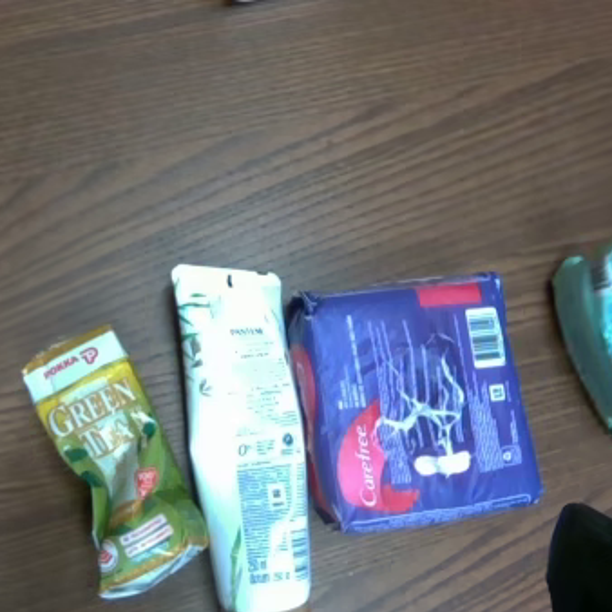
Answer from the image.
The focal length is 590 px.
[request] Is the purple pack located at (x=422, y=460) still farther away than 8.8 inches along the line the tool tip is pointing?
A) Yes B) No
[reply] B) No
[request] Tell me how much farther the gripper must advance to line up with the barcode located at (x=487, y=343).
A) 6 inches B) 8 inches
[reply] B) 8 inches
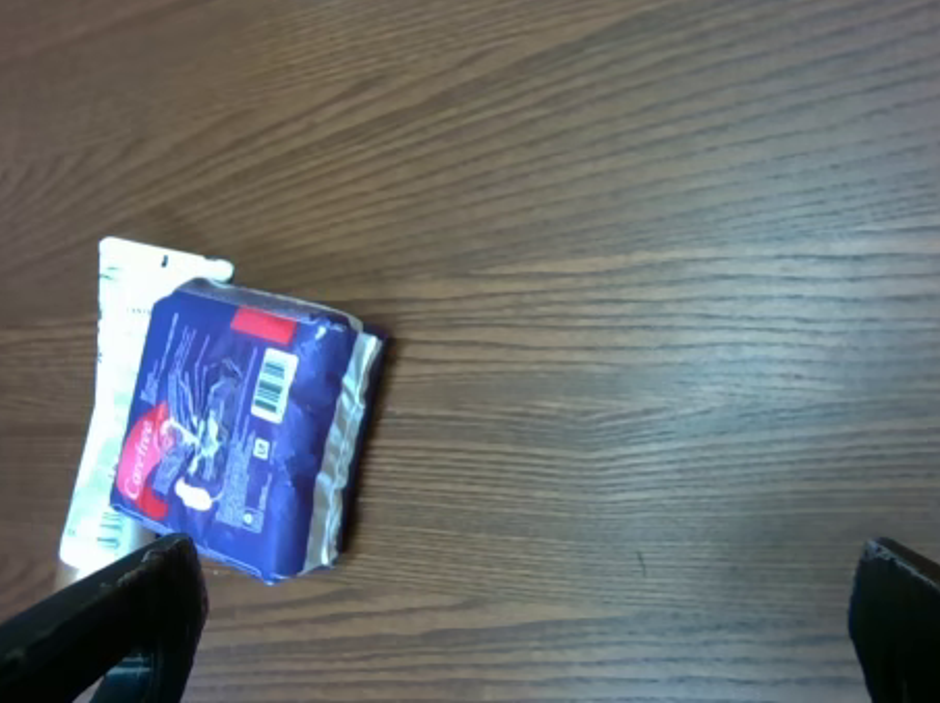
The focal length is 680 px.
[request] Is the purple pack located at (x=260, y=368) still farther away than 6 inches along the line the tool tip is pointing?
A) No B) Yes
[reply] B) Yes
